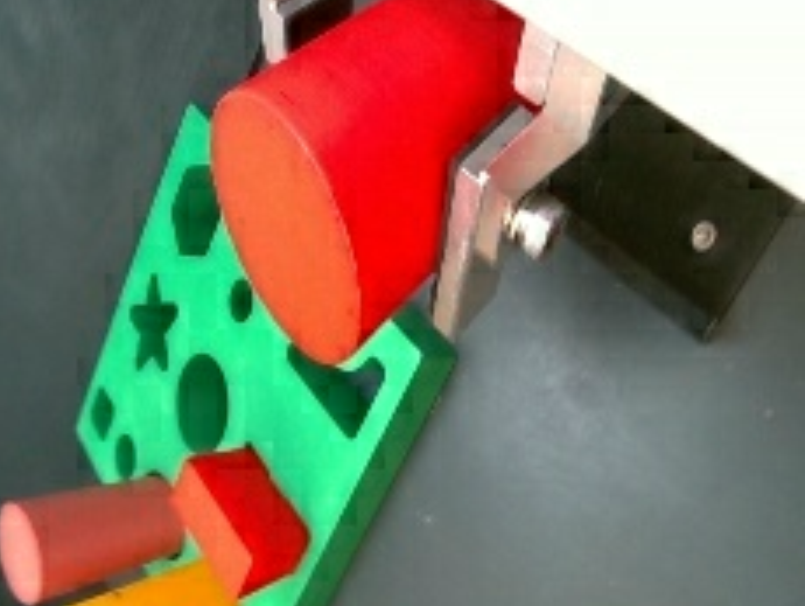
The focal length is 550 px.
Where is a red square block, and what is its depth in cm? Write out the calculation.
Pixel: (232, 506)
Edge pixels: (200, 542), (279, 489)
Size in the image = sqrt((279 - 200)^2 + (542 - 489)^2) = 95 px
True size: about 5.2 cm
Distance from the camera = focal length * true size / size in the image = 550 * 5.2 / 95 = 30.1 cm
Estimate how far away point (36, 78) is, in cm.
39.9
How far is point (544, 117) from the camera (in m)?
0.102
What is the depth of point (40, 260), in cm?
44.1
